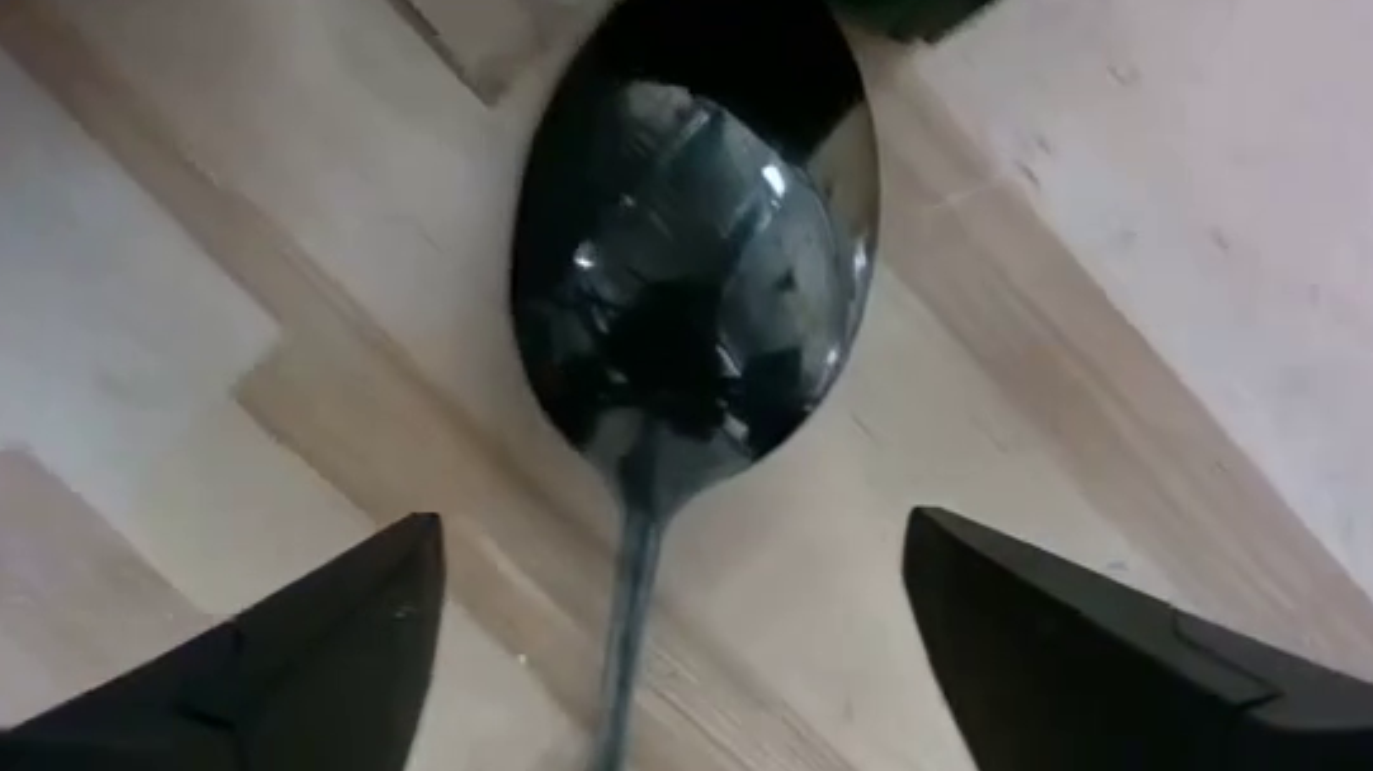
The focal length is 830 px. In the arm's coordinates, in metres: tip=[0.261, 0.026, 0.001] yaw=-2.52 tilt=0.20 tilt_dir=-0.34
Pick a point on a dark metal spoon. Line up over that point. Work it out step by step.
Dark metal spoon: pixel (694, 247)
Where the gripper would land: (697, 520)
Gap right in the image ≈ -0.001 m
Gap up in the image ≈ 0.040 m
Image right, in the arm's axes = (cos(yaw), sin(yaw)) = (cos(-2.52), sin(-2.52)) = (-0.813, -0.582)
Image up, in the arm's axes = (-sin(yaw), cos(yaw)) = (0.582, -0.813)
Move = gap right × image right + gap up × image up = -0.001 × (-0.813, -0.582) + 0.040 × (0.582, -0.813) = (0.024, -0.032) m
Target = tip + move = (0.261, 0.026) + (0.024, -0.032) = (0.285, -0.006) m
Distance to move = √(0.024² + (-0.032)²) = 0.040 m
Lined up before moving (within 0.02 m)? 0.040 ≥ 0.02, so no
